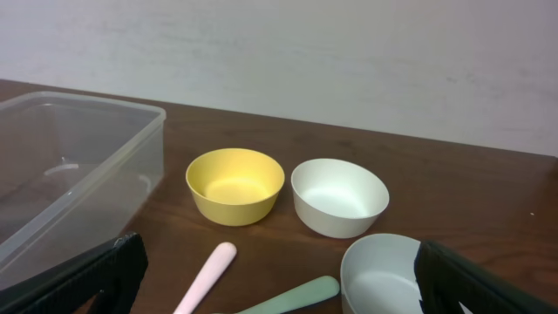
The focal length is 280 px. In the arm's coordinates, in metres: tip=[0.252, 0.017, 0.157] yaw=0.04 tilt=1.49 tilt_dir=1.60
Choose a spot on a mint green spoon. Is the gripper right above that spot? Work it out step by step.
Mint green spoon: at (318, 289)
Where the gripper would land: below the picture
Offset right in the picture ≈ 0.048 m
Offset up in the picture ≈ 0.106 m
Picture right, in the arm's axes = (cos(yaw), sin(yaw)) = (cos(0.04), sin(0.04)) = (0.999, 0.040)
Picture up, in the arm's axes = (-sin(yaw), cos(yaw)) = (-0.040, 0.999)
Move = offset right × picture right + offset up × picture up = 0.048 × (0.999, 0.040) + 0.106 × (-0.040, 0.999) = (0.044, 0.108) m
Target = tip + move = (0.252, 0.017) + (0.044, 0.108) = (0.296, 0.125) m
Distance to move = √(0.044² + 0.108²) = 0.117 m
Lined up (within 0.02 m)? 0.117 ≥ 0.02, so no
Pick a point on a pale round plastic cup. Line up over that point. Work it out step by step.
Pale round plastic cup: at (342, 195)
Where the gripper would land: below the picture
Offset right in the picture ≈ 0.096 m
Offset up in the picture ≈ 0.242 m
Picture right, in the arm's axes = (cos(yaw), sin(yaw)) = (cos(0.04), sin(0.04)) = (0.999, 0.040)
Picture up, in the arm's axes = (-sin(yaw), cos(yaw)) = (-0.040, 0.999)
Move = offset right × picture right + offset up × picture up = 0.096 × (0.999, 0.040) + 0.242 × (-0.040, 0.999) = (0.086, 0.246) m
Target = tip + move = (0.252, 0.017) + (0.086, 0.246) = (0.338, 0.263) m
Distance to move = √(0.086² + 0.246²) = 0.261 m
Lined up before the move (within 0.02 m)? 0.261 ≥ 0.02, so no
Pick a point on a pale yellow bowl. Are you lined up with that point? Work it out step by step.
Pale yellow bowl: at (235, 177)
Where the gripper would land: below the picture
Offset right in the picture ≈ -0.049 m
Offset up in the picture ≈ 0.257 m
Picture right, in the arm's axes = (cos(yaw), sin(yaw)) = (cos(0.04), sin(0.04)) = (0.999, 0.040)
Picture up, in the arm's axes = (-sin(yaw), cos(yaw)) = (-0.040, 0.999)
Move = offset right × picture right + offset up × picture up = -0.049 × (0.999, 0.040) + 0.257 × (-0.040, 0.999) = (-0.059, 0.255) m
Target = tip + move = (0.252, 0.017) + (-0.059, 0.255) = (0.193, 0.272) m
Distance to move = √((-0.059)² + 0.255²) = 0.262 m
Lined up (within 0.02 m)? 0.262 ≥ 0.02, so no
